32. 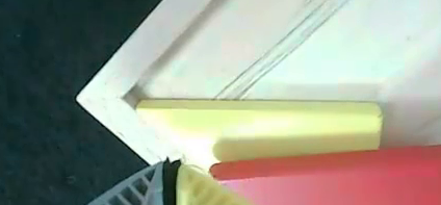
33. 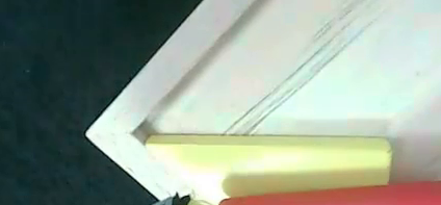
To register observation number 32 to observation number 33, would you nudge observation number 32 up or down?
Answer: down
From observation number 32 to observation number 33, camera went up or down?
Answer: up
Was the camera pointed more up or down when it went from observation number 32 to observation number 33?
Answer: up
